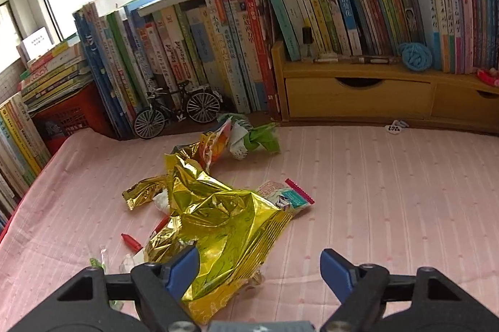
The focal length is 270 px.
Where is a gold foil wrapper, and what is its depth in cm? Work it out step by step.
Pixel: (142, 191)
Opposite edges: (141, 180), (151, 201)
Size in the image = sqrt((151 - 141)**2 + (201 - 180)**2) = 23 px
Real size ~ 3.3 cm
Depth = focal length * real size / size in the image = 270 * 3.3 / 23 = 38.7 cm
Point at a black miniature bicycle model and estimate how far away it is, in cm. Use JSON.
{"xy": [201, 103], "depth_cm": 47.1}
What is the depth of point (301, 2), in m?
0.353
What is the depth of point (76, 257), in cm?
31.7
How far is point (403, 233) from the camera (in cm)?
26.6
